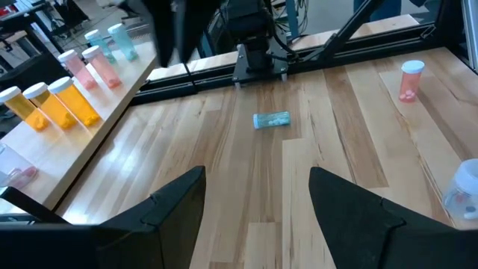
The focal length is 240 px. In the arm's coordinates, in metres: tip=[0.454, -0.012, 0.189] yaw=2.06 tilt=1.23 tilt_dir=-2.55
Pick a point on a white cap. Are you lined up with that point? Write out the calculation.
White cap: pixel (412, 67)
Spot straight below the gripper: below the picture
Offset right in the picture ≈ 0.220 m
Offset up in the picture ≈ 0.276 m
Picture right, in the arm's axes = (cos(yaw), sin(yaw)) = (cos(2.06), sin(2.06)) = (-0.470, 0.883)
Picture up, in the arm's axes = (-sin(yaw), cos(yaw)) = (-0.883, -0.470)
Move = offset right × picture right + offset up × picture up = 0.220 × (-0.470, 0.883) + 0.276 × (-0.883, -0.470) = (-0.347, 0.065) m
Target = tip + move = (0.454, -0.012) + (-0.347, 0.065) = (0.107, 0.053) m
Distance to move = √((-0.347)² + 0.065²) = 0.353 m
Lined up (within 0.02 m)? 0.353 ≥ 0.02, so no
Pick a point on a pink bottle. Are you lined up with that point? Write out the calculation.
Pink bottle: pixel (93, 53)
Spot straight below the gripper: below the picture
Offset right in the picture ≈ -0.236 m
Offset up in the picture ≈ 0.284 m
Picture right, in the arm's axes = (cos(yaw), sin(yaw)) = (cos(2.06), sin(2.06)) = (-0.470, 0.883)
Picture up, in the arm's axes = (-sin(yaw), cos(yaw)) = (-0.883, -0.470)
Move = offset right × picture right + offset up × picture up = -0.236 × (-0.470, 0.883) + 0.284 × (-0.883, -0.470) = (-0.140, -0.342) m
Target = tip + move = (0.454, -0.012) + (-0.140, -0.342) = (0.314, -0.354) m
Distance to move = √((-0.140)² + (-0.342)²) = 0.370 m
Lined up (within 0.02 m)? 0.370 ≥ 0.02, so no
